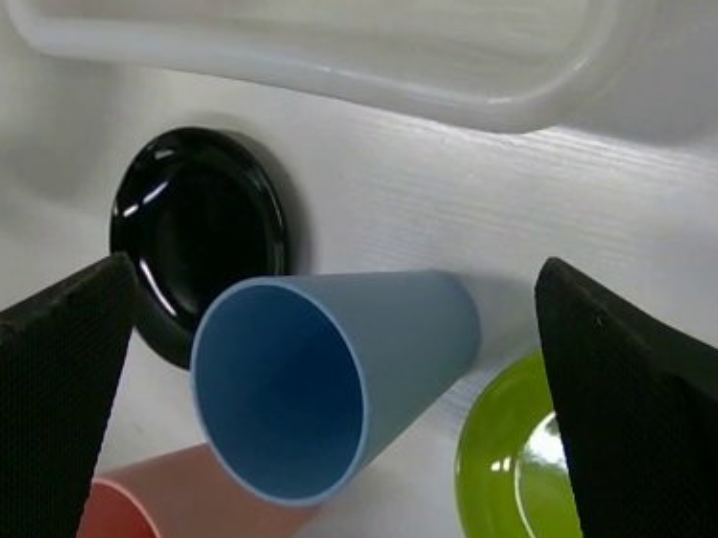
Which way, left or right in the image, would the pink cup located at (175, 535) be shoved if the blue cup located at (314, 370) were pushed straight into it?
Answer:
Left
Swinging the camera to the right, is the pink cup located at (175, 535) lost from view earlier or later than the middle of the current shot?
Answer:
Earlier
